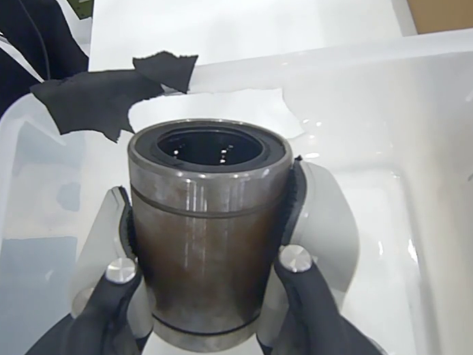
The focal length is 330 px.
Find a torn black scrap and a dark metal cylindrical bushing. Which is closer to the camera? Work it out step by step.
Torn black scrap: at (83, 102), depth ≈ 12.3 cm
Dark metal cylindrical bushing: at (207, 184), depth ≈ 8.4 cm
Compare the depths: 8.4 < 12.3
Answer: dark metal cylindrical bushing
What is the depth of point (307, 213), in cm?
9.6
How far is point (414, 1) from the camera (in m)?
0.198
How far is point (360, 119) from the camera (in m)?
0.141
